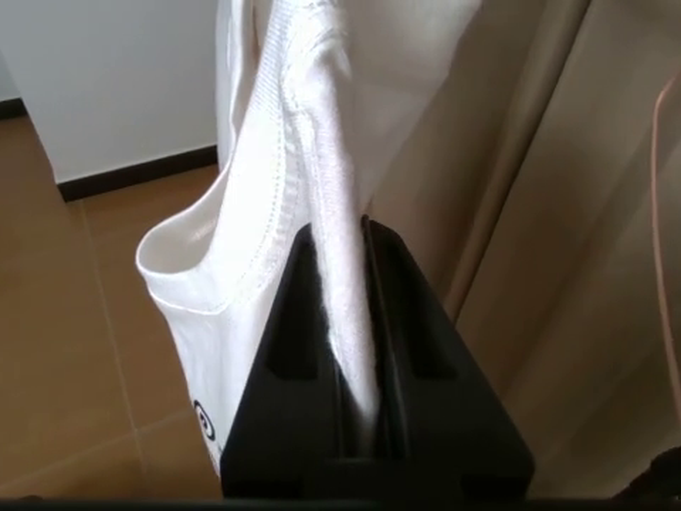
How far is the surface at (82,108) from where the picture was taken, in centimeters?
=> About 164.3 centimeters
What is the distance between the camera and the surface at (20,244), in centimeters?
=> About 160.6 centimeters
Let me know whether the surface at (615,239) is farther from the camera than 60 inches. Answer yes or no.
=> No
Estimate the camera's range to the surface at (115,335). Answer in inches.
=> About 54.6 inches
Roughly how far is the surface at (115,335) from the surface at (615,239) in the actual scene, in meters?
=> About 1.345 meters
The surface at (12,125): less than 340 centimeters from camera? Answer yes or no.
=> Yes
